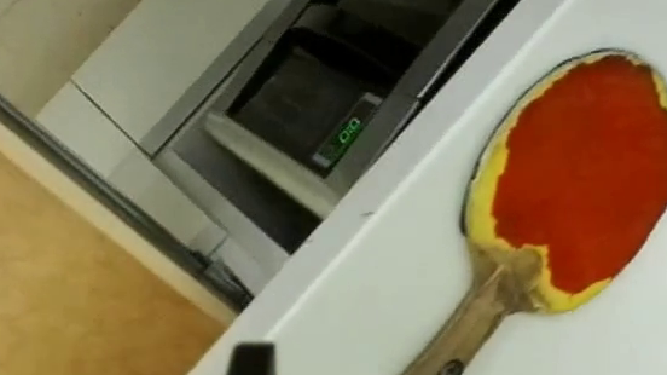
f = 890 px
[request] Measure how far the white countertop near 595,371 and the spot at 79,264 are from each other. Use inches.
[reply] 14.8
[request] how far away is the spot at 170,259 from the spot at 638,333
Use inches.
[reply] 13.6
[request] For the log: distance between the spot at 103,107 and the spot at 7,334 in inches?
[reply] 19.0
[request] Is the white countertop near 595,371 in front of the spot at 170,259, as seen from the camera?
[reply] no
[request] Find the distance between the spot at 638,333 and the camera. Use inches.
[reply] 25.3
